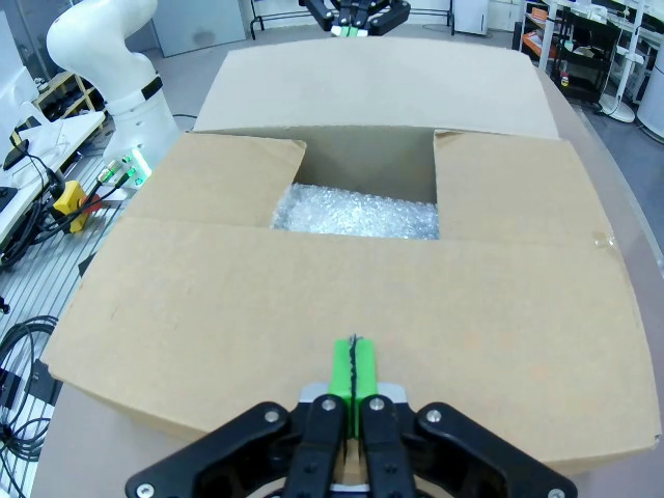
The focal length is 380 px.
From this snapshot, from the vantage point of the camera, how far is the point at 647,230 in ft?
4.571

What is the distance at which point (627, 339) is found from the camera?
15.1 cm

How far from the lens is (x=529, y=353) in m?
0.158

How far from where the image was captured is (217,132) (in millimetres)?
318

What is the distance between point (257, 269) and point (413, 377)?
0.104 metres

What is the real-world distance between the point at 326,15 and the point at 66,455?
0.510 metres

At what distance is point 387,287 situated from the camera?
0.622 feet

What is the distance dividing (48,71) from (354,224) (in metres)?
3.423

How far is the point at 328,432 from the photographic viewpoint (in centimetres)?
9.4

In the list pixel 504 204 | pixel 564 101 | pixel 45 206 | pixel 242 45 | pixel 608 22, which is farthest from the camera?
pixel 242 45

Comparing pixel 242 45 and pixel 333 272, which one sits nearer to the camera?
pixel 333 272

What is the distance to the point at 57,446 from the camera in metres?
0.234

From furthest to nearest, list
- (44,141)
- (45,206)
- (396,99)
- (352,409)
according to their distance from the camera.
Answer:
1. (44,141)
2. (45,206)
3. (396,99)
4. (352,409)

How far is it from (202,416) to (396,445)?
0.347ft

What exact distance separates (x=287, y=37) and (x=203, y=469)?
3.818m

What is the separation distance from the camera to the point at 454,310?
0.176 m

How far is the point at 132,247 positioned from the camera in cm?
22.5

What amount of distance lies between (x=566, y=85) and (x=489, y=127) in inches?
101.93

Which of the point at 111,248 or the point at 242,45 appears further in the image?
the point at 242,45

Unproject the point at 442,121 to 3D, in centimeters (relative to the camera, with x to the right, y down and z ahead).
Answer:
(9.3, -11.5, 28.8)

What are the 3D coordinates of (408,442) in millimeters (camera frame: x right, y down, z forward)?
(22, 53, 97)

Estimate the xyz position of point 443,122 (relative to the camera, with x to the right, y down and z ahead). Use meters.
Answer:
(0.094, -0.114, 0.288)
